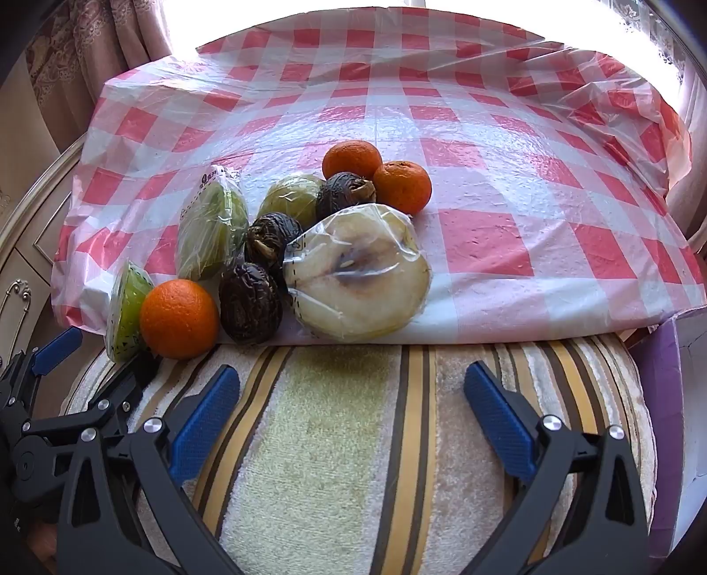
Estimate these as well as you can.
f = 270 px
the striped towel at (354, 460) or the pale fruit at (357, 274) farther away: The pale fruit
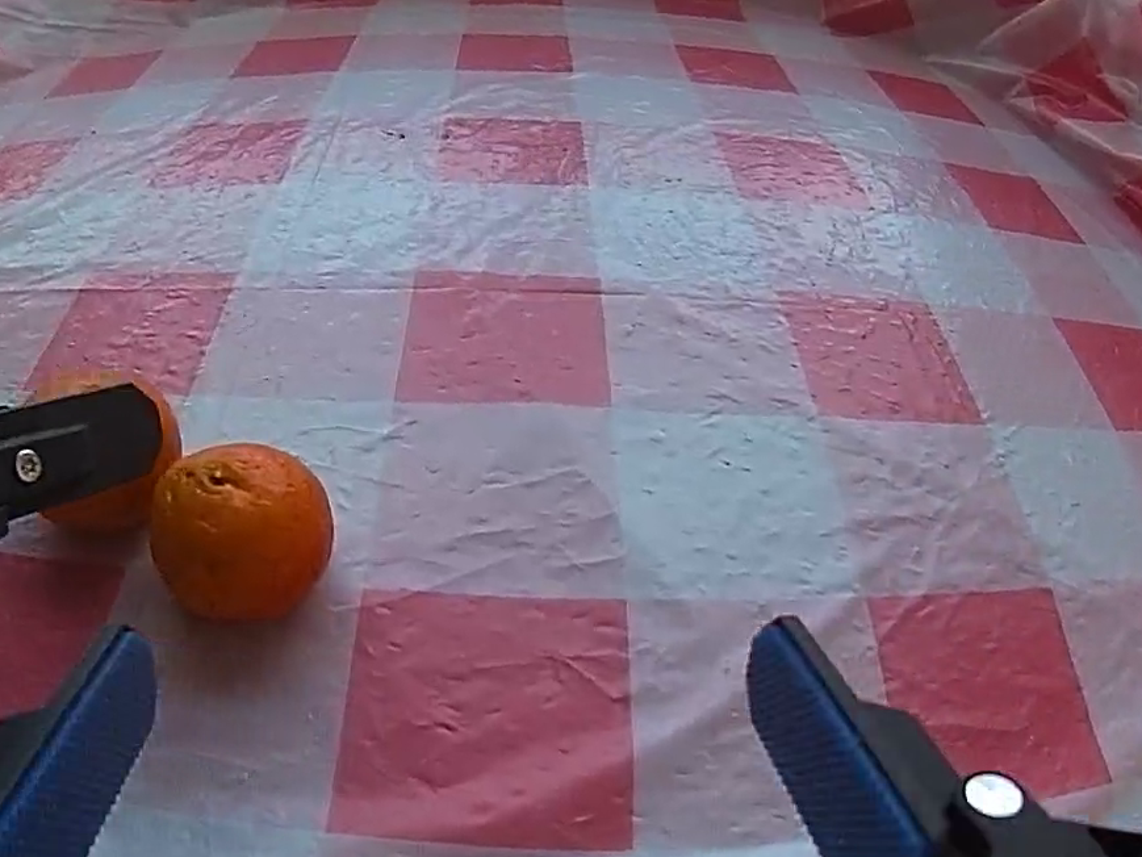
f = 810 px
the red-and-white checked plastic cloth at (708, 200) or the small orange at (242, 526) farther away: The red-and-white checked plastic cloth
